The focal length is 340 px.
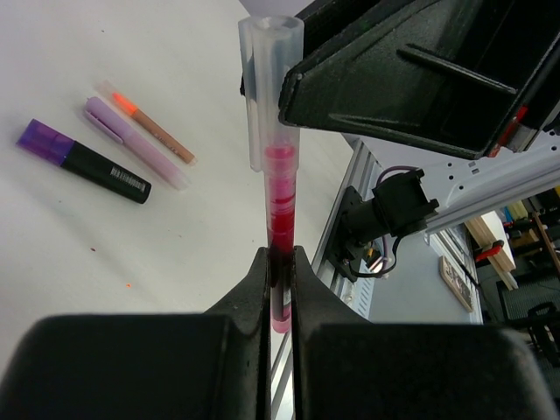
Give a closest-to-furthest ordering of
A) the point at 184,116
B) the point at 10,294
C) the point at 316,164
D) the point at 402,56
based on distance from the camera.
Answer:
the point at 402,56 → the point at 10,294 → the point at 184,116 → the point at 316,164

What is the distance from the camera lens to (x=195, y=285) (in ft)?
1.078

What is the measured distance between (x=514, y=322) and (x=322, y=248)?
3.999 metres

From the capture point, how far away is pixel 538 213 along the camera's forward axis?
4.115m

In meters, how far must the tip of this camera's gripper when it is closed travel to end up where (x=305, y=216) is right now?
0.370

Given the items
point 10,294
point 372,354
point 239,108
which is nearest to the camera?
point 372,354

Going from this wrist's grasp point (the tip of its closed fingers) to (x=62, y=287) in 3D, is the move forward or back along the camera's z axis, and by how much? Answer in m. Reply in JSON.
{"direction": "forward", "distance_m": 0.098}

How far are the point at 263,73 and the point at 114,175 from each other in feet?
0.849

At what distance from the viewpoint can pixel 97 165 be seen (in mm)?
290

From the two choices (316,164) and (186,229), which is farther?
(316,164)

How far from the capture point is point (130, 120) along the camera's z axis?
0.351 meters

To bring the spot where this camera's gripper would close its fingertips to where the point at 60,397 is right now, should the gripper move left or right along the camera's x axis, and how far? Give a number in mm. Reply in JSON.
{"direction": "left", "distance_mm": 19}

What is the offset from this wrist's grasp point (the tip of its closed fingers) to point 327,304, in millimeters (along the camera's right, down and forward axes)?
(12, 4, -64)

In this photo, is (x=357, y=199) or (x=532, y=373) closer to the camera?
(x=532, y=373)

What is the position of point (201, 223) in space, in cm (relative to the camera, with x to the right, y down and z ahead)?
(-8.9, 1.3, 36.5)

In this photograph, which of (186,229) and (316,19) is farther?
(186,229)

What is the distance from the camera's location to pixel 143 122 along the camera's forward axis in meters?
0.356

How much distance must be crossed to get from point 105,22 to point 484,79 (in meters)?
0.420

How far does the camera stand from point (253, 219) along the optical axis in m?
0.429

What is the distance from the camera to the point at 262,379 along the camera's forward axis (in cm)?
5.9

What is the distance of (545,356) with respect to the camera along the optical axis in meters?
3.488

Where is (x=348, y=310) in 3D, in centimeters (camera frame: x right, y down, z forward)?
(1.5, 2.3, 8.1)

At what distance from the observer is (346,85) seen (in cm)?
8.6

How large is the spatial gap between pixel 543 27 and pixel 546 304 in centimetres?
444.3

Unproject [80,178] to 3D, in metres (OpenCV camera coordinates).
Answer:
(-0.174, -0.029, 0.289)

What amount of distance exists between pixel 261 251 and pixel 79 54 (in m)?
0.332
